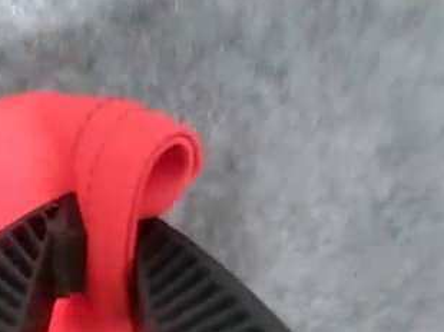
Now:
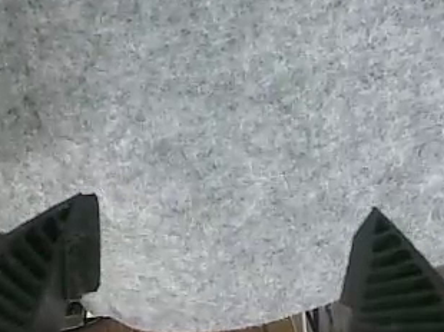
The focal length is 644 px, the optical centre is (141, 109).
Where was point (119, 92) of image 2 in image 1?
out of view
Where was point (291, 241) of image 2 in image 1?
out of view
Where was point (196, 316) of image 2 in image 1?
out of view
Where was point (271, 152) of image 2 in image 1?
out of view
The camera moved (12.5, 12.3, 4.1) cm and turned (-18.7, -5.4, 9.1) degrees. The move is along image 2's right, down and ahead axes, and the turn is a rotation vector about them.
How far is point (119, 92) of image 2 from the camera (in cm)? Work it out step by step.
Same point in image 1: out of view, so can't triangulate
Estimated depth ≈ 21.0 cm
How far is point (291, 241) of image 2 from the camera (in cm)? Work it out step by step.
Same point in image 1: out of view, so can't triangulate
Estimated depth ≈ 23.1 cm
